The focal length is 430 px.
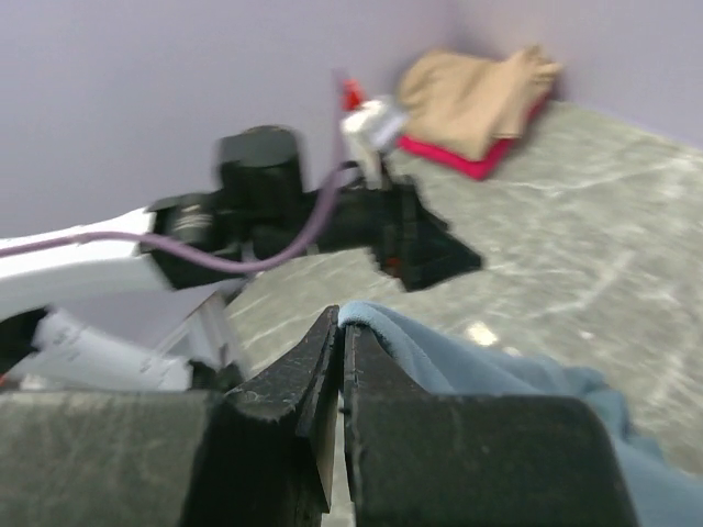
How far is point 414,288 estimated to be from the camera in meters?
0.384

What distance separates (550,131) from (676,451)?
488 millimetres

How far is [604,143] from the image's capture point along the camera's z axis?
63.8 cm

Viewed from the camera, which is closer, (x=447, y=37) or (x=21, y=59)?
(x=21, y=59)

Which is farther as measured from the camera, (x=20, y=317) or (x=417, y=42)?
(x=417, y=42)

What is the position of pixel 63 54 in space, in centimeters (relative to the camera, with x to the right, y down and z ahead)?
(-39.3, -27.5, 56.6)

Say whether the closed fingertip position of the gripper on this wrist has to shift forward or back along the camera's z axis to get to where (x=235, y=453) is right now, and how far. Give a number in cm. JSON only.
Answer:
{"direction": "back", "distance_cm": 11.1}

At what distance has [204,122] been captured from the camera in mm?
704

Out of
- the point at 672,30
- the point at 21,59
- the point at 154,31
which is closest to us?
the point at 672,30

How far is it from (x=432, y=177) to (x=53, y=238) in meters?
0.583

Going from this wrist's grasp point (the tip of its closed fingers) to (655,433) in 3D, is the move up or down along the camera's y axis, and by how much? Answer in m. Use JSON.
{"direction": "down", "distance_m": 0.155}

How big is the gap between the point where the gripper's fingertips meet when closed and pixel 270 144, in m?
0.221

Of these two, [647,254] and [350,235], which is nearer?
[350,235]

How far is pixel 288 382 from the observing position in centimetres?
8.1

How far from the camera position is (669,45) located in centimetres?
50.9

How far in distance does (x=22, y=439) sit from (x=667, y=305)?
0.591 m

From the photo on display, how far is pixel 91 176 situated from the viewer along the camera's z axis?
2.175 feet

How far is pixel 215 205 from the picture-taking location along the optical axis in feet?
1.171

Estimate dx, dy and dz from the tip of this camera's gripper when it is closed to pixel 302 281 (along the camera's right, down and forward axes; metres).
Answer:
(-0.100, 0.019, 0.651)

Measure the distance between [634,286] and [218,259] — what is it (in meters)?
0.476

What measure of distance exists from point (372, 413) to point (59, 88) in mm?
730

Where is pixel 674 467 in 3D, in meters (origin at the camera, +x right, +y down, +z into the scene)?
(0.303, 0.198, 0.411)

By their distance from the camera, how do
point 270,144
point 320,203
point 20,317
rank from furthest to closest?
point 20,317 > point 320,203 > point 270,144

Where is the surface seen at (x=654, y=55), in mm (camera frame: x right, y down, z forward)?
(368, -258, 535)

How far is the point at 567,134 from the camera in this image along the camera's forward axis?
681 millimetres

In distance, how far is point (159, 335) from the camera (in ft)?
2.946

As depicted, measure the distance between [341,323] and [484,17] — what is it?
0.809 m
